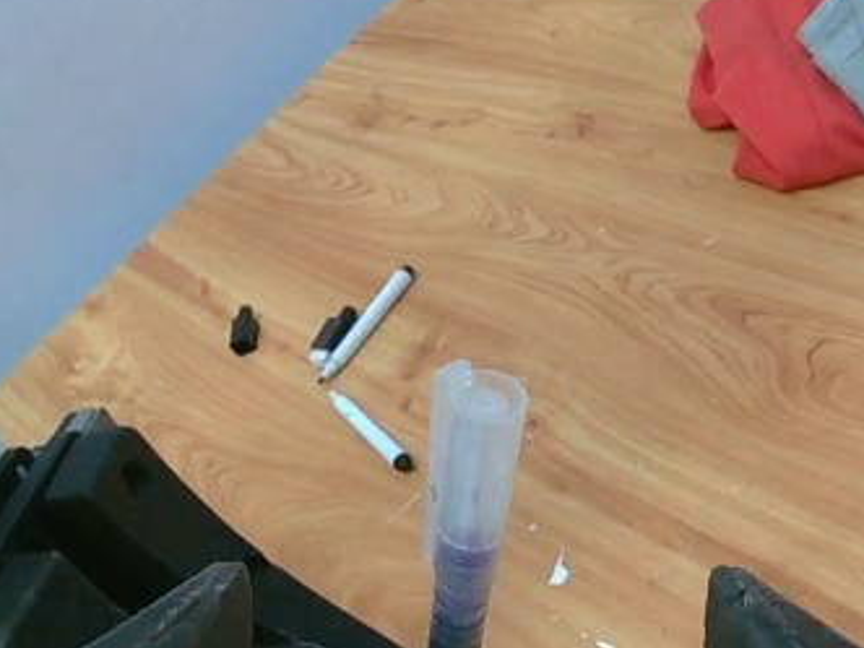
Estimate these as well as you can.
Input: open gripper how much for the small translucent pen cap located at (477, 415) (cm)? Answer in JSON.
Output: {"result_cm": 1.4}
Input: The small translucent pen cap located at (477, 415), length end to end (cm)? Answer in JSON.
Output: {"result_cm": 2.9}
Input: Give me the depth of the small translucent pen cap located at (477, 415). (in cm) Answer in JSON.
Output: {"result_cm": 15.0}
